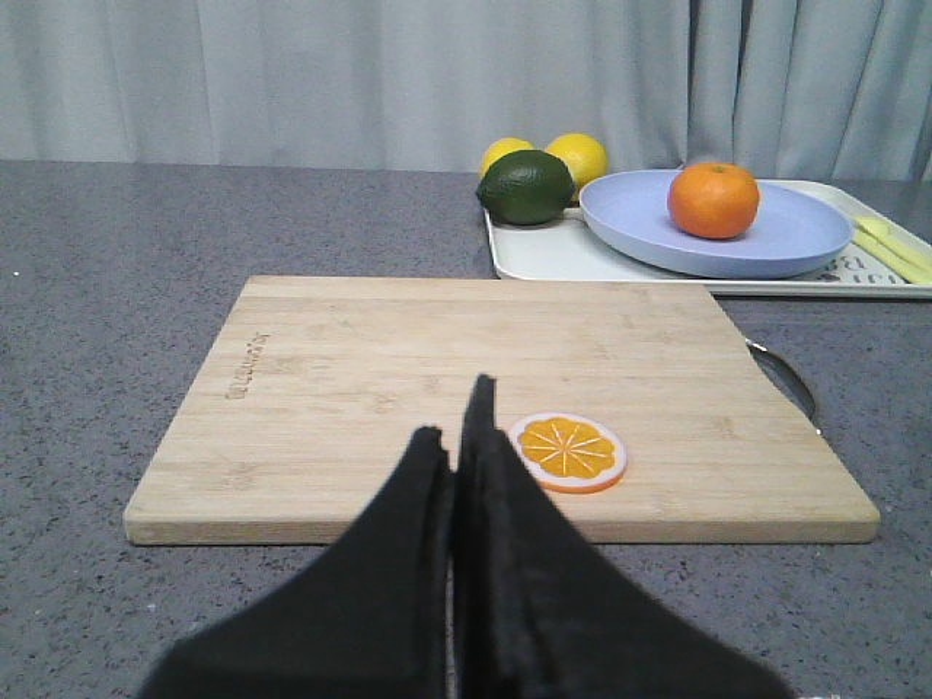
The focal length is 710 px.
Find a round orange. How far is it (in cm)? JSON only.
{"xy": [714, 197], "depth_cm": 59.9}
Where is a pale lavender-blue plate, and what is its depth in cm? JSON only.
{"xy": [794, 236], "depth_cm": 63.2}
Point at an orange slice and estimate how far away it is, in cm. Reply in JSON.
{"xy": [571, 452], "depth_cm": 34.2}
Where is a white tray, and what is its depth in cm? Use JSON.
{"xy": [561, 251], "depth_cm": 61.7}
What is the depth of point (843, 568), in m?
0.312
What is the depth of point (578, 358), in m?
0.427
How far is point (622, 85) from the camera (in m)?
0.786
